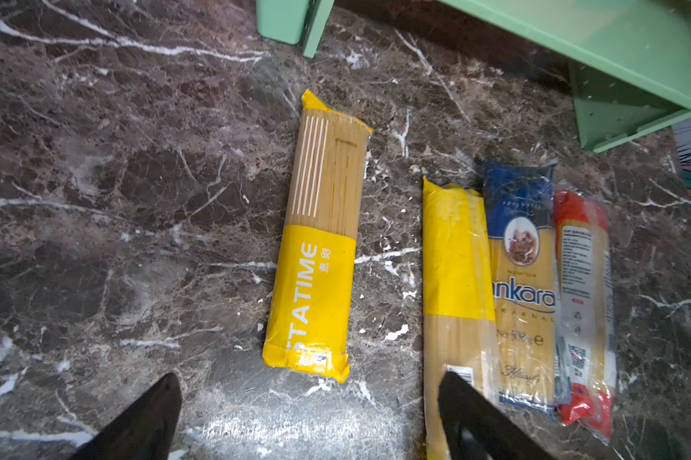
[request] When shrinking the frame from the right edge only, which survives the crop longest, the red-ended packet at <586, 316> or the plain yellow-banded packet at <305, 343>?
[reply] The plain yellow-banded packet.
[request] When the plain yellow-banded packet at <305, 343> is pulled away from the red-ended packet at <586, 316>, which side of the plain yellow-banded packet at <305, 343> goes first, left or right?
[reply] Left.
